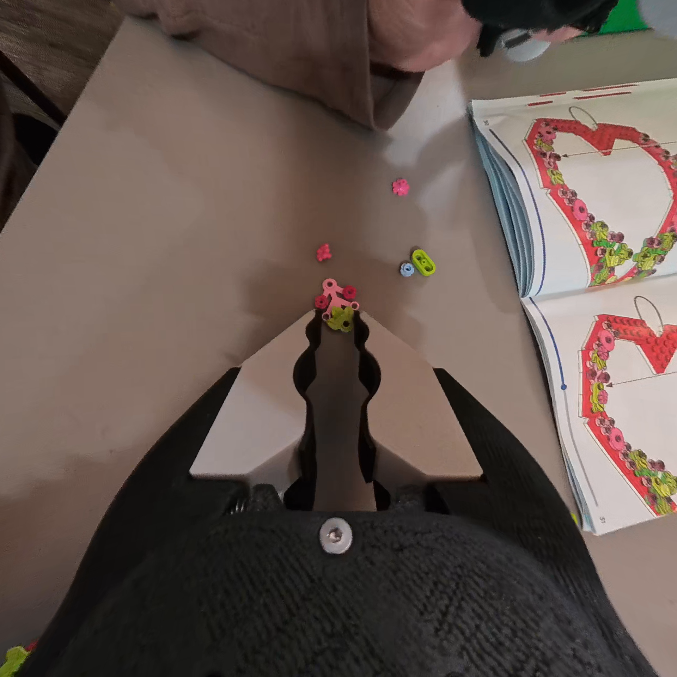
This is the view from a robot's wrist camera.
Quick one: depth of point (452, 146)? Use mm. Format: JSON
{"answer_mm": 174}
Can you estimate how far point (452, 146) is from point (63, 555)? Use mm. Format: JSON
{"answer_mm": 299}
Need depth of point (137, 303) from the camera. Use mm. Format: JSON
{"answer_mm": 152}
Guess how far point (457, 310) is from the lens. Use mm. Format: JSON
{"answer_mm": 160}
